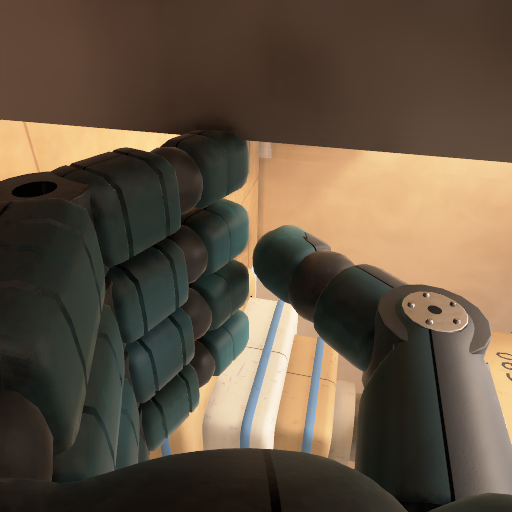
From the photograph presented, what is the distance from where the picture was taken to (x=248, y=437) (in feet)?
1.54

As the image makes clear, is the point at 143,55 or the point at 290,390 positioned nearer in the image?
the point at 143,55

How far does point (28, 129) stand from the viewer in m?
0.76

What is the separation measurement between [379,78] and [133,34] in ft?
0.27

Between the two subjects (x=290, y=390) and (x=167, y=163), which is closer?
(x=167, y=163)

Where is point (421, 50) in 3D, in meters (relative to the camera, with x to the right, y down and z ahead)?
(0.048, -0.060, 0.115)

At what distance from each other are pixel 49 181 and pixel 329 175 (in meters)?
2.85

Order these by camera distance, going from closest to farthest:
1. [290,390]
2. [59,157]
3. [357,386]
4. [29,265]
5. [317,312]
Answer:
[29,265]
[317,312]
[290,390]
[59,157]
[357,386]

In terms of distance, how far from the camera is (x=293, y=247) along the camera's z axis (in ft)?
0.50

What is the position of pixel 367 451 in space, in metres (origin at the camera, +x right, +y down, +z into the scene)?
(0.025, 0.044, 0.090)

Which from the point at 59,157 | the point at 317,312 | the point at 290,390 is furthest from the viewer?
the point at 59,157

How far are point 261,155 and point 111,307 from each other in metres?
2.85

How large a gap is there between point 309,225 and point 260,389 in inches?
103.81

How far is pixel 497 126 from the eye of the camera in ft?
0.40

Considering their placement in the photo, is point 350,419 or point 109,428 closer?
point 109,428

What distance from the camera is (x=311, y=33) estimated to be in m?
0.12

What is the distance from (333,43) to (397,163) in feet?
9.15

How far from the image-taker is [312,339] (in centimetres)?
64.1

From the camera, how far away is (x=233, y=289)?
0.17 metres

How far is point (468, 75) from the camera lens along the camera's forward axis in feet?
0.38

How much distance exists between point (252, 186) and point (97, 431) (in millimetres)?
2777

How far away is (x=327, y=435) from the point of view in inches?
19.89

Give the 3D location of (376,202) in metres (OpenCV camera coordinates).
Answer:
(0.868, -0.385, 2.864)
